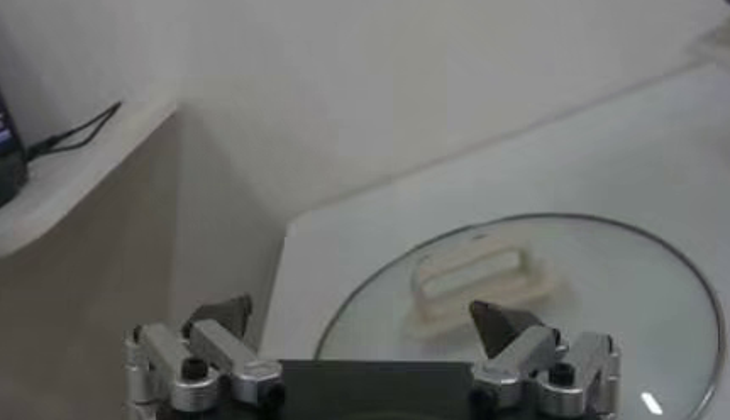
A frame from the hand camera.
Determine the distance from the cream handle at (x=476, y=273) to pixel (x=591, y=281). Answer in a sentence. Measured in 3D, the distance from the cream handle at (x=476, y=273) to pixel (x=591, y=281) is 8.2 centimetres.
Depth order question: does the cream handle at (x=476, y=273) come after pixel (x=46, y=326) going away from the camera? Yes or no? no
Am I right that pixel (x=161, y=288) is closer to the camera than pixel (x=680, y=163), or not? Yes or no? no
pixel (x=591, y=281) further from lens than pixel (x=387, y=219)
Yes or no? no
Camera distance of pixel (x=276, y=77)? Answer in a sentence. In this image, the depth of pixel (x=276, y=77) is roughly 64.0 centimetres.
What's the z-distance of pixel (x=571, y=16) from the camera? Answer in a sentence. The range from the camera to pixel (x=571, y=16) is 61.5 centimetres.
